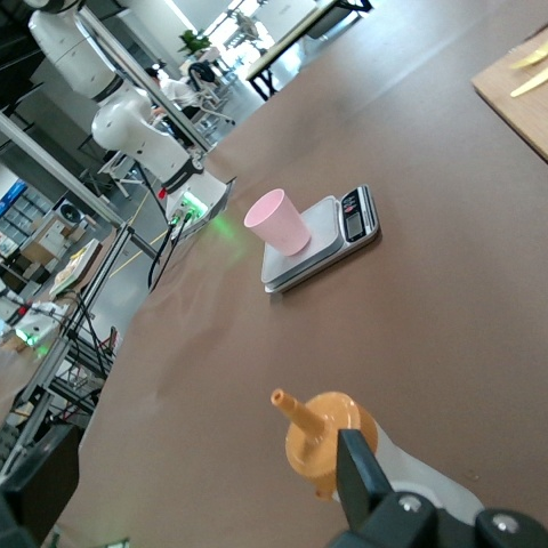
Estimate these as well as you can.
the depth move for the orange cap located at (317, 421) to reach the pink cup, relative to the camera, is farther
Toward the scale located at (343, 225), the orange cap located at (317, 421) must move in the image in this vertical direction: up.
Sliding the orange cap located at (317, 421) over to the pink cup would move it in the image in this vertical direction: up.
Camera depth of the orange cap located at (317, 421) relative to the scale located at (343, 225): closer.
